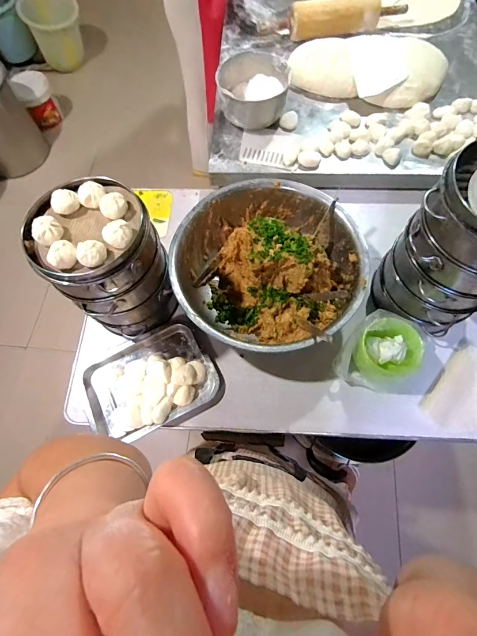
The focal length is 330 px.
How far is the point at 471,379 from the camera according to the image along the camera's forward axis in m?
0.629

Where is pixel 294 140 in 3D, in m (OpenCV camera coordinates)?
(0.138, -0.435, 0.802)

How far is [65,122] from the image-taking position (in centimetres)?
208.0

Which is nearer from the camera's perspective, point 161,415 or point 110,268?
point 110,268

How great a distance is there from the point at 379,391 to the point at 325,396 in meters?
0.113

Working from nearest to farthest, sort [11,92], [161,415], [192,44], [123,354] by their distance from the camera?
[161,415], [123,354], [192,44], [11,92]

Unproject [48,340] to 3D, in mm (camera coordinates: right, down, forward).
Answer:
(-1046, 122, 1802)

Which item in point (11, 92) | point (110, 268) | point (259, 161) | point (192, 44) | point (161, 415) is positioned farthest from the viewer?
point (11, 92)

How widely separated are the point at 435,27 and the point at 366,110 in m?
0.412

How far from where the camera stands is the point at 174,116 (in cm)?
193.7

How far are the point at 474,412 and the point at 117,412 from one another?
2.224 ft

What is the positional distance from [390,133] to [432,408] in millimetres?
648

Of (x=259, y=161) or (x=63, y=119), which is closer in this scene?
(x=259, y=161)

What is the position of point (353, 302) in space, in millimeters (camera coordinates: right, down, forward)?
(208, -28, 592)

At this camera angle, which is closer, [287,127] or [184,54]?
[287,127]

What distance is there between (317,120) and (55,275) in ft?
2.396

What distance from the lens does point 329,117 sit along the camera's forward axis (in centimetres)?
83.2

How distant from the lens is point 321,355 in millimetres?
701

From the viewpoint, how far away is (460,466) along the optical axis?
1238 millimetres

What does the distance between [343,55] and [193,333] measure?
79.3cm

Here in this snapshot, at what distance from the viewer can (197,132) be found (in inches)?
57.17

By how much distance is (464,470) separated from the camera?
4.041 ft

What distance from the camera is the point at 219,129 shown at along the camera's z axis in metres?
0.841
